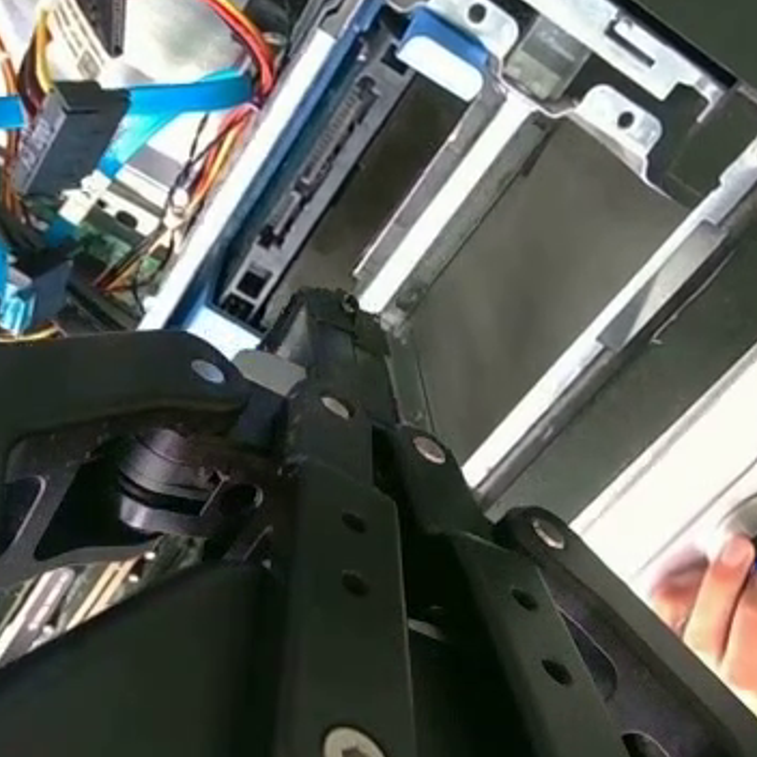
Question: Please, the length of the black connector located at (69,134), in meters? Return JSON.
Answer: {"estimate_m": 0.023}

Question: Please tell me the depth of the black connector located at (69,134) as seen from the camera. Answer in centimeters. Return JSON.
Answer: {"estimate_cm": 14.6}

